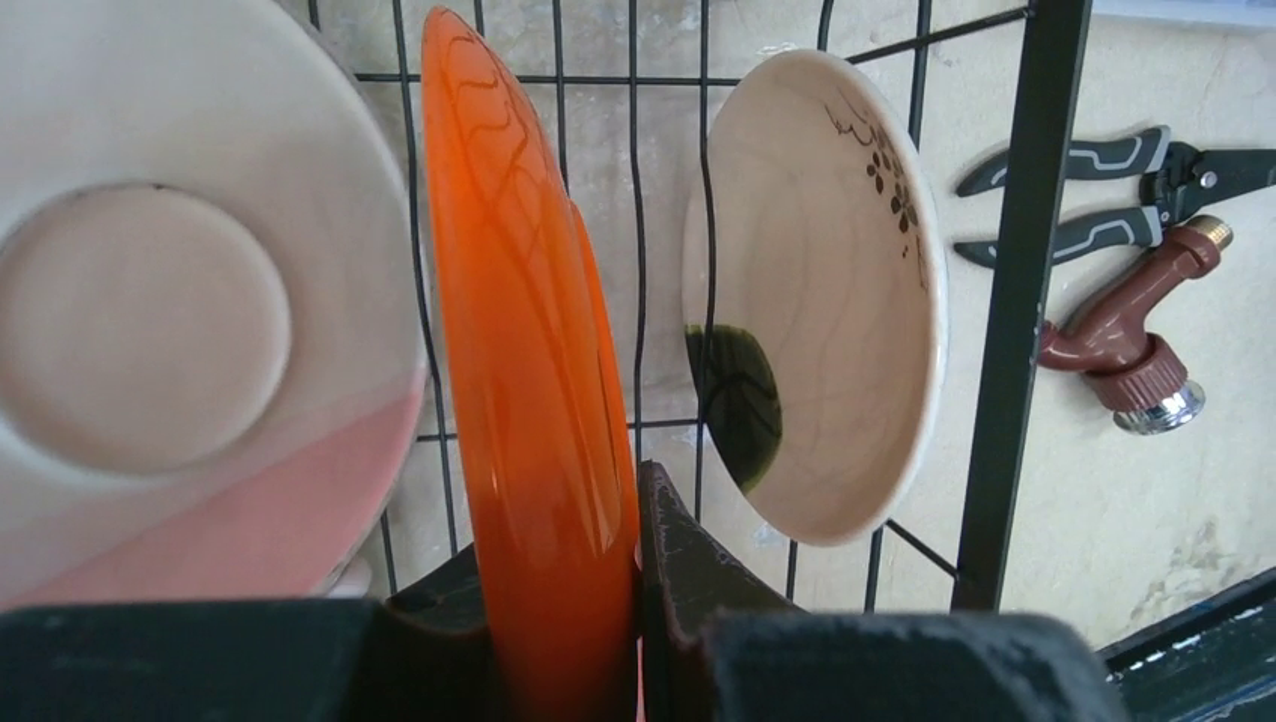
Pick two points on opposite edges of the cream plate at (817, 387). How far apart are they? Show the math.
Real span ~ 14.0 cm
Edges: (815, 51), (815, 543)
Span in pixels = 543 - 51 = 492 px
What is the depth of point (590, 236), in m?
0.264
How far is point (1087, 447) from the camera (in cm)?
34.9
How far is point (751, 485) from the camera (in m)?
0.242
